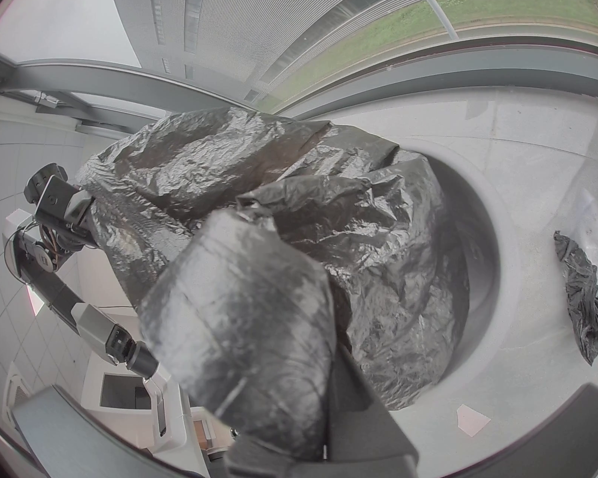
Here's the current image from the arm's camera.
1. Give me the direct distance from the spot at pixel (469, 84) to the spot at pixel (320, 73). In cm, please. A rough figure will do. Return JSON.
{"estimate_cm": 46}
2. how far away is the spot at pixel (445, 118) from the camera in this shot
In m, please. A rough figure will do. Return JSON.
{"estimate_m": 0.28}
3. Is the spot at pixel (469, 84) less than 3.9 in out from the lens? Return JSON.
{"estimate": false}
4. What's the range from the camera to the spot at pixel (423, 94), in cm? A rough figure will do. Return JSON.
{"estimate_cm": 32}
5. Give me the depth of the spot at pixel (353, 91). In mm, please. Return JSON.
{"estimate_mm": 467}
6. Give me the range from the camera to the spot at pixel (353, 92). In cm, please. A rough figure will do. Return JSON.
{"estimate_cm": 47}
